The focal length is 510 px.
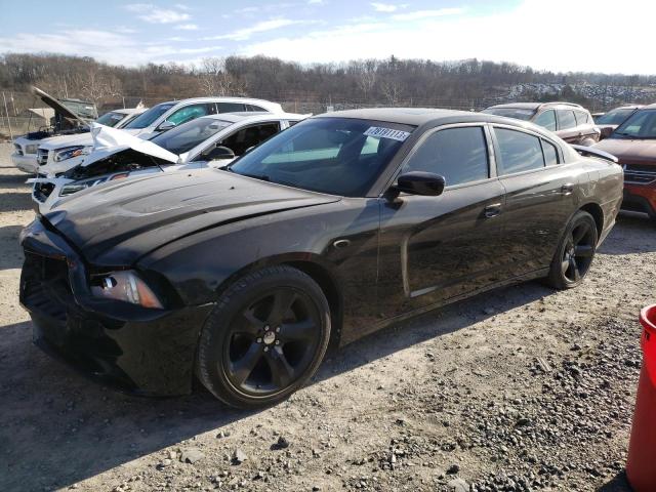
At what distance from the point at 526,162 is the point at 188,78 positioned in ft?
229

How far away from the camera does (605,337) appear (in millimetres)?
3926

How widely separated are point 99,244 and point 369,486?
1.78 meters

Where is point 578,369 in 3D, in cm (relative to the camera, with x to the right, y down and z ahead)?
(168, 83, 342)

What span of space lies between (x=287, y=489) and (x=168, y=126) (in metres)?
8.94

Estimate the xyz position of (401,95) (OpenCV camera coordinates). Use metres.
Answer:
(9.20, -18.85, 64.19)

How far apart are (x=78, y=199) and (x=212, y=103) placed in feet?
24.4

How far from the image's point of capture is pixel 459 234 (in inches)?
144

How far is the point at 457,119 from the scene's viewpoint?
392cm

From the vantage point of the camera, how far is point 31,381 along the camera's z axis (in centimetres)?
308

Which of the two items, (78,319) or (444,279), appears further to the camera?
(444,279)

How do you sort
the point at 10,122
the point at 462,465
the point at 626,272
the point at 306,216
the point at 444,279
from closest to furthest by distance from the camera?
1. the point at 462,465
2. the point at 306,216
3. the point at 444,279
4. the point at 626,272
5. the point at 10,122

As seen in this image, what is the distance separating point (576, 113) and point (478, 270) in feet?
31.1

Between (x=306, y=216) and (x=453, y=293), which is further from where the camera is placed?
(x=453, y=293)

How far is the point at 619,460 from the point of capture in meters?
2.53

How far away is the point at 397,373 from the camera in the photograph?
3.35m

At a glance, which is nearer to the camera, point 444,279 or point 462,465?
point 462,465

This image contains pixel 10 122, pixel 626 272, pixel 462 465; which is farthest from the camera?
pixel 10 122

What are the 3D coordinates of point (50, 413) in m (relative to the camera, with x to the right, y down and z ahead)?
(-1.51, 0.91, 2.79)

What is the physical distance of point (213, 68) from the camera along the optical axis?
70375 mm

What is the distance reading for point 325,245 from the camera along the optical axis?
2.96 metres

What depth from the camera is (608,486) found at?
236cm

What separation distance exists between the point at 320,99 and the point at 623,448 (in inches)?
2430
